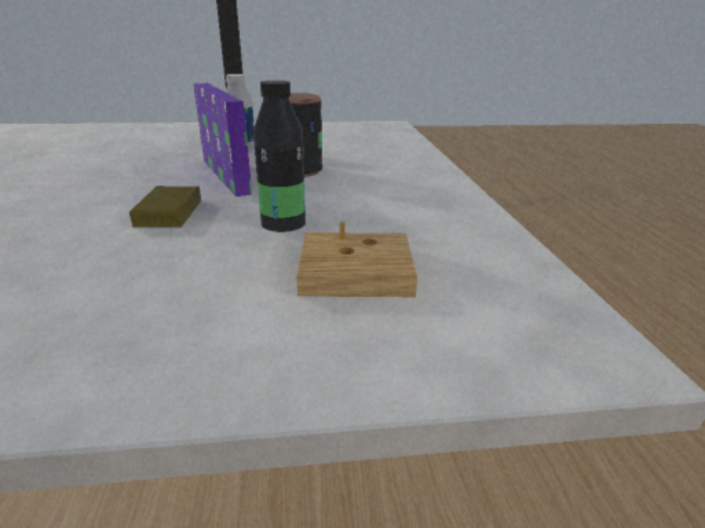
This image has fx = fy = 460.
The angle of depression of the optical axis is 28°.
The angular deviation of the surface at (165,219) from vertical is 1°.
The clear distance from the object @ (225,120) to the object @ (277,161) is 8.2 cm.
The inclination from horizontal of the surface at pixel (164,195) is 0°.
